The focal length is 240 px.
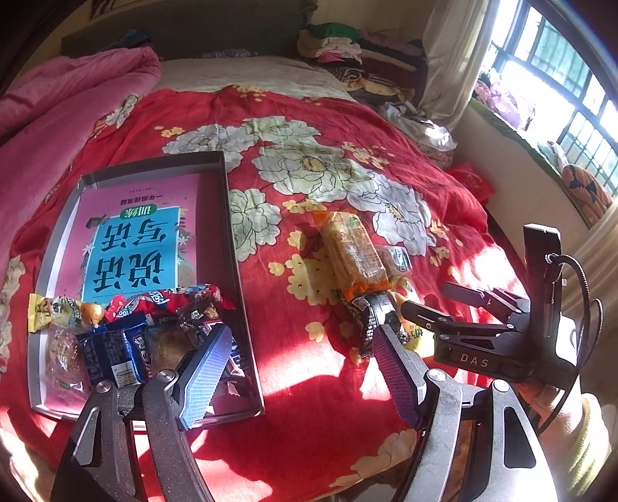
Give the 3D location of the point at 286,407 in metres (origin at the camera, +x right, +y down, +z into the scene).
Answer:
(-0.014, 0.112, 0.163)

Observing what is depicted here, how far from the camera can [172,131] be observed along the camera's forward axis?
341 mm

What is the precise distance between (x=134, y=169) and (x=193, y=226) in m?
0.14

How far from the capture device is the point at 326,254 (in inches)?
9.68

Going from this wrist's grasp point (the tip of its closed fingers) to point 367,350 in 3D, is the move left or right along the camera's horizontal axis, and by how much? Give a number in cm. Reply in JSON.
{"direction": "right", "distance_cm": 5.6}

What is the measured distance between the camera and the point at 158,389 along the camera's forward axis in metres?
0.06

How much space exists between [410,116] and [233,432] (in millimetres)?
1646

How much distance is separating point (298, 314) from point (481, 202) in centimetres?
156.8

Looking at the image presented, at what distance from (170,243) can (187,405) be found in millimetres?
196

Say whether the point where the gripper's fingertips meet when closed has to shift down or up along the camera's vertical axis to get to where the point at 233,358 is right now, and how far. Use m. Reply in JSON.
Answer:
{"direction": "down", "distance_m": 0.030}

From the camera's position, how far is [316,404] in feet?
0.55

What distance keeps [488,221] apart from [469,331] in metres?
1.64

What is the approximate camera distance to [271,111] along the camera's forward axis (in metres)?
0.46

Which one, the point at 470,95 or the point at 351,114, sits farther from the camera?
the point at 470,95

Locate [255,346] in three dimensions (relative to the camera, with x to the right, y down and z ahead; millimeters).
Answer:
(-40, 68, 187)

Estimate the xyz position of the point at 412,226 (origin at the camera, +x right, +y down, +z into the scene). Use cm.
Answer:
(14.8, -5.2, 30.2)

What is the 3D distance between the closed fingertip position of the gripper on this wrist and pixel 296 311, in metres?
0.08

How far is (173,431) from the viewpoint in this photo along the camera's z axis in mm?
48

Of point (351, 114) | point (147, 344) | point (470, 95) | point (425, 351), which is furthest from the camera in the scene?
point (470, 95)

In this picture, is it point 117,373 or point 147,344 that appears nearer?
point 117,373

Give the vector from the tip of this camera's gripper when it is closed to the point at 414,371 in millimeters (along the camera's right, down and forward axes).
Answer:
(41, 5, -54)

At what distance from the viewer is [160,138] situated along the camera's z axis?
320 millimetres

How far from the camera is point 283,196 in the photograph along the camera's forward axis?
28.5 cm

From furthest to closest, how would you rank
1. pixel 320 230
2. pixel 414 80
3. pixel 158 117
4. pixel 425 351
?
pixel 414 80, pixel 158 117, pixel 320 230, pixel 425 351

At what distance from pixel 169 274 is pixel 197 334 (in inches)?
3.60

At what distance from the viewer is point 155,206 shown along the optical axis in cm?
24.0

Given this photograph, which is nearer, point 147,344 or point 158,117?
point 147,344
